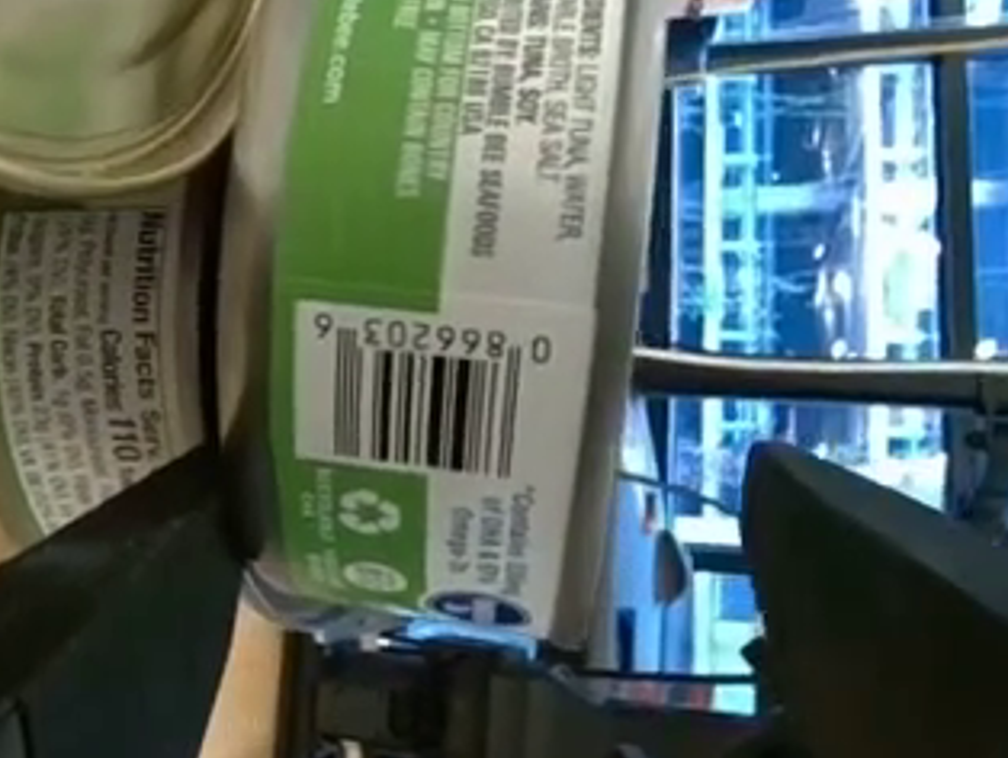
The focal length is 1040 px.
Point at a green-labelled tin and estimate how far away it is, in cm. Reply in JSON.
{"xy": [434, 226], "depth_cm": 8.7}
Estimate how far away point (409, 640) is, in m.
0.63
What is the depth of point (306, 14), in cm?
9.0
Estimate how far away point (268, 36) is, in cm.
9.0
